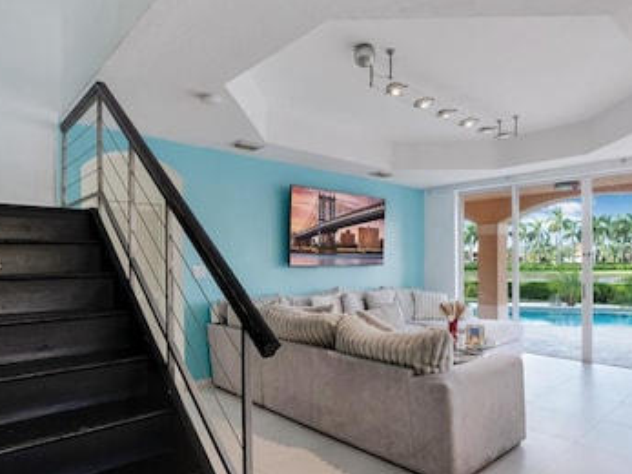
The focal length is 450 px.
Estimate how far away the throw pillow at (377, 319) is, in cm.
355.0
